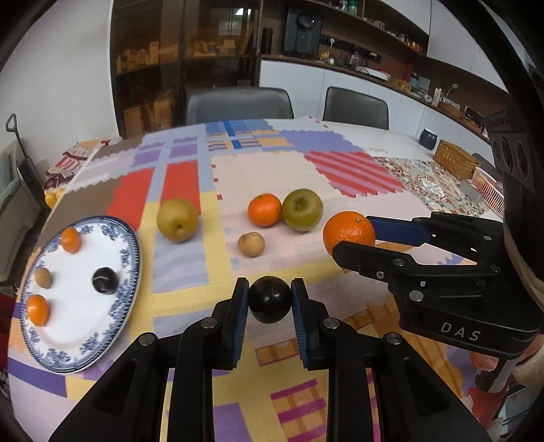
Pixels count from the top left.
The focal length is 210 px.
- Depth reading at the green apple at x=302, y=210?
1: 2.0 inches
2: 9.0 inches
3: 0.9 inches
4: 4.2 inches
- 2
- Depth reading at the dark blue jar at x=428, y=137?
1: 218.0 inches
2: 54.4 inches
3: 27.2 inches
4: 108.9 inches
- 3
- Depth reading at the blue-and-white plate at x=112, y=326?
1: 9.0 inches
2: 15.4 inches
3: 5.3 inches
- 3
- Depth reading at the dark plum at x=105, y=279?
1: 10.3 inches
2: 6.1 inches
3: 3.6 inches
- 2
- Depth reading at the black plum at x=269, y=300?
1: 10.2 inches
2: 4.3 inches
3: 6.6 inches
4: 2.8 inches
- 2
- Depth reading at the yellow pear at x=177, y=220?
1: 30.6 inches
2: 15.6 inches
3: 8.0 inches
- 3
